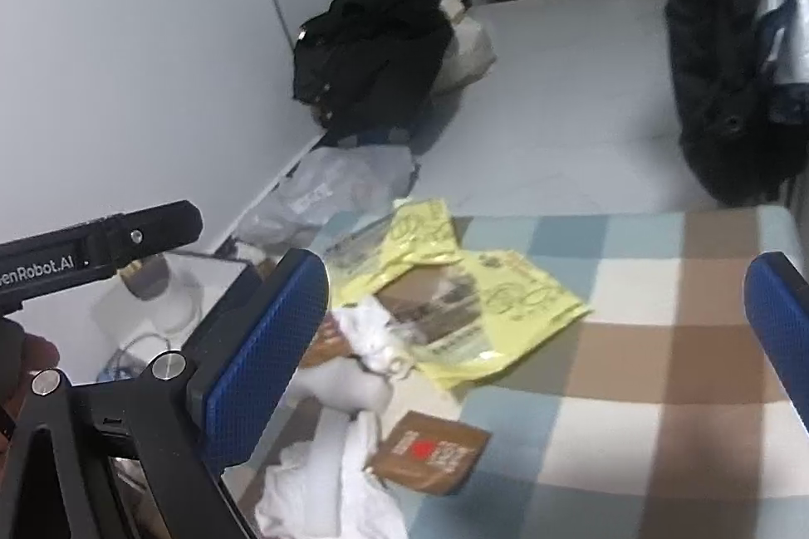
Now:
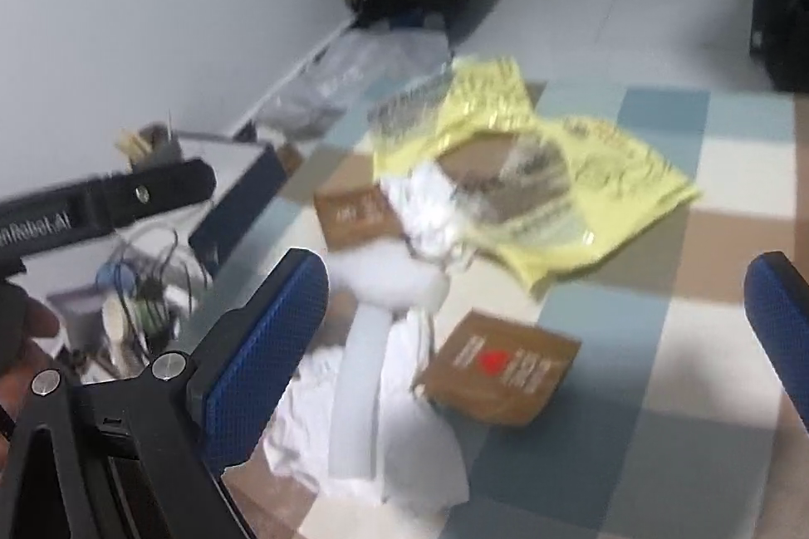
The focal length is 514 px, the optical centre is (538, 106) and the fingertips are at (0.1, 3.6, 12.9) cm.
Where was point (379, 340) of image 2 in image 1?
[339, 433]
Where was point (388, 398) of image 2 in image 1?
[348, 475]
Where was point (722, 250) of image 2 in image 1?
[610, 355]
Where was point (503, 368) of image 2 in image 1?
[430, 454]
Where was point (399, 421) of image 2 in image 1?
[356, 493]
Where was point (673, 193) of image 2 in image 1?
[565, 313]
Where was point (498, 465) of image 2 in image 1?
[429, 525]
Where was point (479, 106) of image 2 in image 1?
[414, 243]
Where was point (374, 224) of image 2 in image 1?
[331, 346]
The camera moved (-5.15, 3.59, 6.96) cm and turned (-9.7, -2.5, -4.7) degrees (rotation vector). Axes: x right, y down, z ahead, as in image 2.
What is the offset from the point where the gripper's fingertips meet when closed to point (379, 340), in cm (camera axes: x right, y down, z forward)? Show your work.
Same point in image 1: (339, 433)
Lens distortion: too large to triangulate
Depth ≈ 23.3 cm
Right of the camera ≈ -8.1 cm
Down from the camera ≈ 11.9 cm
Offset = (right, down, depth) - fingertips = (-8.1, 11.9, 23.3) - (0.1, 3.6, 12.9) = (-8.2, 8.3, 10.4) cm
If I closed now, would that point be between the fingertips? no
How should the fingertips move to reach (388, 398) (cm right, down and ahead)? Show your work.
Same point in image 1: (348, 475)
Lens distortion: too large to triangulate
Depth ≈ 20.6 cm
Right of the camera ≈ -7.1 cm
Down from the camera ≈ 13.7 cm
Offset = (right, down, depth) - fingertips = (-7.1, 13.7, 20.6) - (0.1, 3.6, 12.9) = (-7.2, 10.1, 7.7) cm
If I closed now, would that point be between the fingertips? no
